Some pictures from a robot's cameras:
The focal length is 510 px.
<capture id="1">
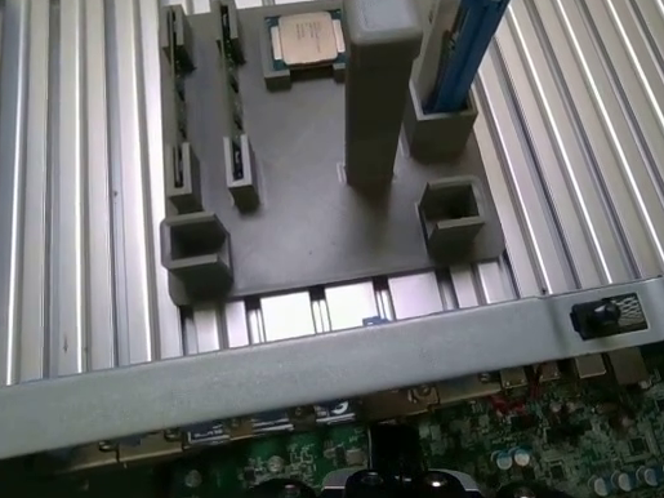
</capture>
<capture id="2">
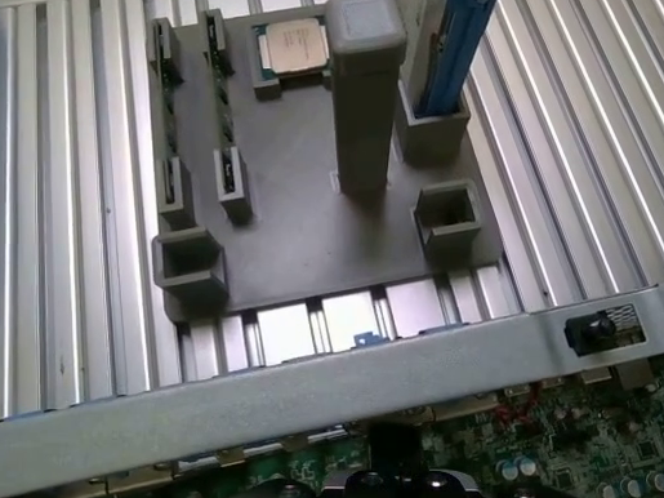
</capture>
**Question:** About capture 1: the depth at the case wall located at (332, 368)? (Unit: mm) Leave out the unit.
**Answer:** 126

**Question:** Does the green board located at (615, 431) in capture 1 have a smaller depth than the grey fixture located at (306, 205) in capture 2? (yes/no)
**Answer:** Yes.

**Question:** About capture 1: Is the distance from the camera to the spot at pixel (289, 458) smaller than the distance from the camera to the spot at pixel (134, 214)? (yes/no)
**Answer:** Yes.

